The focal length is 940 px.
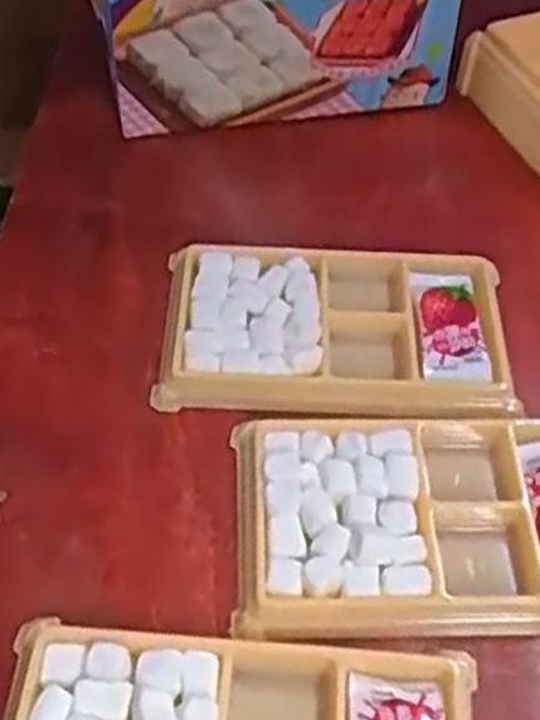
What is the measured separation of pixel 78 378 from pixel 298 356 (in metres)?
0.09

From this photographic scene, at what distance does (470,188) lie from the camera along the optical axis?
44.0 cm

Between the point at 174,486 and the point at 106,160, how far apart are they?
173mm

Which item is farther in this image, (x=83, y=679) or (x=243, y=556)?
(x=243, y=556)

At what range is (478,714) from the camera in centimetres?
29.9

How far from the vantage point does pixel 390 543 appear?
313mm

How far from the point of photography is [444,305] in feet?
1.24

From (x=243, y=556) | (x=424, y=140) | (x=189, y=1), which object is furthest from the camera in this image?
(x=424, y=140)

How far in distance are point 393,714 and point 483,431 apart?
107mm

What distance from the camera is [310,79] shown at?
0.44 metres

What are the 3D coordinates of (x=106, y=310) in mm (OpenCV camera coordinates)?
(-68, -21, 393)

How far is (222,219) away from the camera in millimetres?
427

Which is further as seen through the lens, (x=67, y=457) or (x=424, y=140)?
(x=424, y=140)

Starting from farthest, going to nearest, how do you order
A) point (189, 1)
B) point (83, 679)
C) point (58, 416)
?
point (189, 1) > point (58, 416) > point (83, 679)

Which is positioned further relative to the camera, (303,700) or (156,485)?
(156,485)

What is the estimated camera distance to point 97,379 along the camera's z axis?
36.9 centimetres

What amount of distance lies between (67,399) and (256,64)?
0.18 meters

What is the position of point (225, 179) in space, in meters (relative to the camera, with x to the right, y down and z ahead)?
(-0.021, -0.087, 0.450)

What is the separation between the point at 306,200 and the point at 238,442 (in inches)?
5.78

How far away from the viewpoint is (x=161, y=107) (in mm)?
439

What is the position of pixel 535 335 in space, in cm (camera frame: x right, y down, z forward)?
(11.2, -1.0, 39.8)

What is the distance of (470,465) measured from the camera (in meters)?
0.35

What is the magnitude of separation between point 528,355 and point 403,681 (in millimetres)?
156
